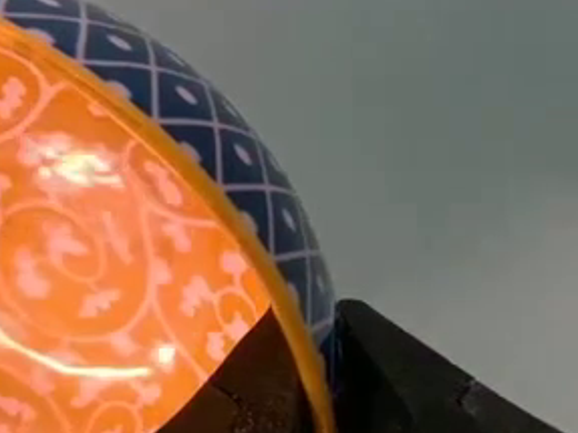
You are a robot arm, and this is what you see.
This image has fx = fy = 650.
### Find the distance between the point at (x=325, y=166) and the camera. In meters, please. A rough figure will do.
0.19 meters.

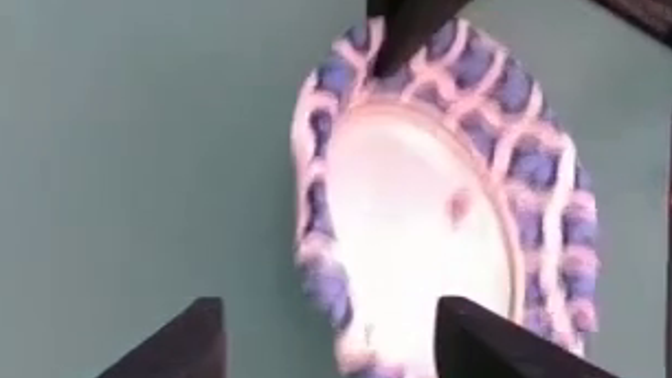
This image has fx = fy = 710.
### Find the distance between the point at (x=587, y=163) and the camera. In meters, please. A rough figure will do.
0.47 meters.

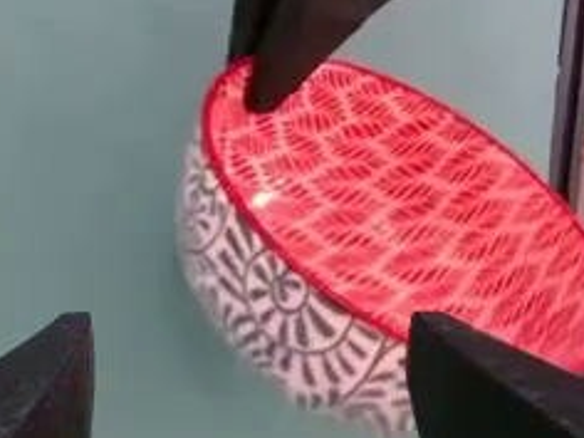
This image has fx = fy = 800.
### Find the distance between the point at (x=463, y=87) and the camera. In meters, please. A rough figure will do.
0.39 meters.

